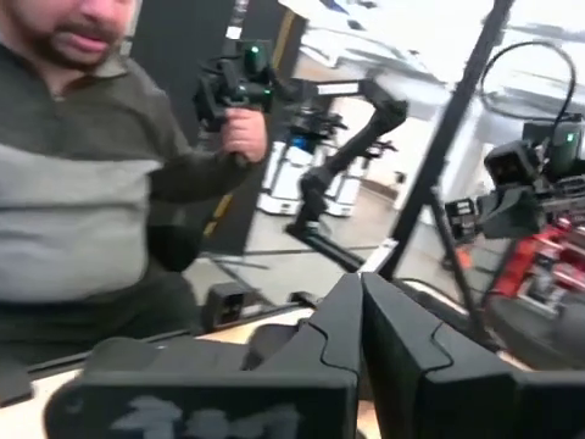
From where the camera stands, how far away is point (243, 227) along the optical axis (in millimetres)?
2613

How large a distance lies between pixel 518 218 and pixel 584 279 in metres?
1.879

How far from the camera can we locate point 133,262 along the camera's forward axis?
0.766 meters

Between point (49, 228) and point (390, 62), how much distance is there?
196.67 inches

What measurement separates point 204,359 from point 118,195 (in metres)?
0.427

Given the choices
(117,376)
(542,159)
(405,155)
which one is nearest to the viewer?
(117,376)

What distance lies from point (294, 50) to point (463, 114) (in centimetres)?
177.1

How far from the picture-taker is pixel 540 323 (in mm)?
331

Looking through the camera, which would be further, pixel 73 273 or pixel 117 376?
pixel 73 273

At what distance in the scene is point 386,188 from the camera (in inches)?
204.14

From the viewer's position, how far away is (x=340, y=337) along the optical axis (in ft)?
0.221

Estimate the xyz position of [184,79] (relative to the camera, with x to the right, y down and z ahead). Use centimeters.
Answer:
(-57.3, -74.6, 214.9)

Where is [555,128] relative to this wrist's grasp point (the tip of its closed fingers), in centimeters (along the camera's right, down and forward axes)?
(31.1, -13.3, 36.1)

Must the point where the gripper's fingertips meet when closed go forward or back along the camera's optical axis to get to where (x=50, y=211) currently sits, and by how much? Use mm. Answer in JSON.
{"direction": "forward", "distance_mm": 529}

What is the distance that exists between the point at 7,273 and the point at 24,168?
0.175 metres

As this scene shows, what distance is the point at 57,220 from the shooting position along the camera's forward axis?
0.647 meters

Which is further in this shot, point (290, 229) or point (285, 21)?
point (285, 21)

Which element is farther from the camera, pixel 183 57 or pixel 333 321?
pixel 183 57

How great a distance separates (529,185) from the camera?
0.460 metres

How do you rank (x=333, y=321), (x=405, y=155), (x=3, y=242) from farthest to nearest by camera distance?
(x=405, y=155)
(x=3, y=242)
(x=333, y=321)

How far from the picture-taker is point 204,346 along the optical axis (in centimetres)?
35.7

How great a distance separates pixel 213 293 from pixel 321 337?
1.375 feet

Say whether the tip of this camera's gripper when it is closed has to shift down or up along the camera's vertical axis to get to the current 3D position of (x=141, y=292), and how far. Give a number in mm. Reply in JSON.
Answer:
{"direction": "down", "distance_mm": 132}

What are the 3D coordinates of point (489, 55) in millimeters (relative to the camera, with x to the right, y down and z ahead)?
(357, -297, 688)

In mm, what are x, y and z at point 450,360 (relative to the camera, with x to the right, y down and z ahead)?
(24, 21, 58)

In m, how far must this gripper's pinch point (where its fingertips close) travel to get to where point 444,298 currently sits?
0.772

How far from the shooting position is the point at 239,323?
1.661 ft
